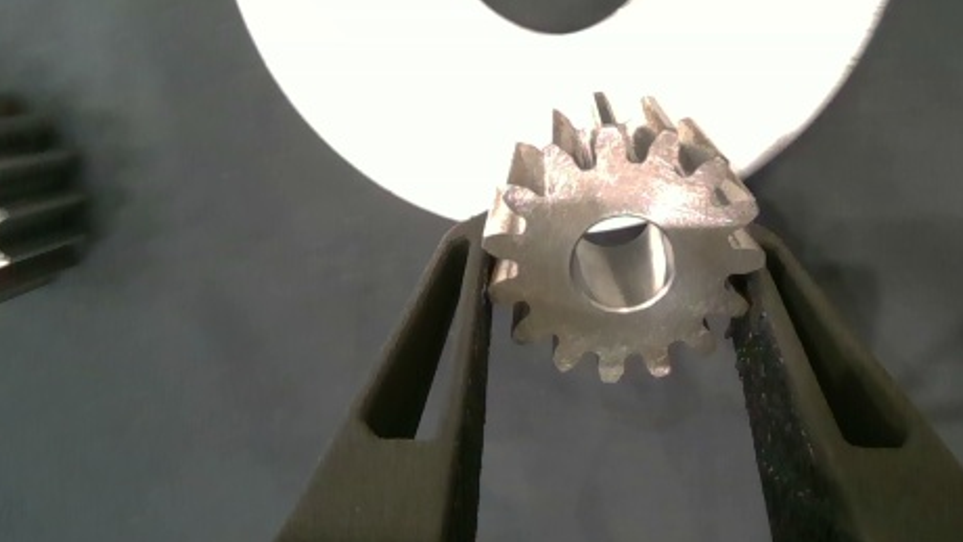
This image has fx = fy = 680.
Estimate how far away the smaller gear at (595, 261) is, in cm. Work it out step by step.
Real size ~ 4.2 cm
Edges: (514, 335), (719, 152)
Size in the image = sqrt((719 - 514)**2 + (335 - 152)**2) = 275 px
Distance = focal length * real size / size in the image = 680 * 4.2 / 275 = 10.4 cm
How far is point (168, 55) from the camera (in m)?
0.158
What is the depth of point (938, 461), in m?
0.074
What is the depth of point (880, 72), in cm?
15.0
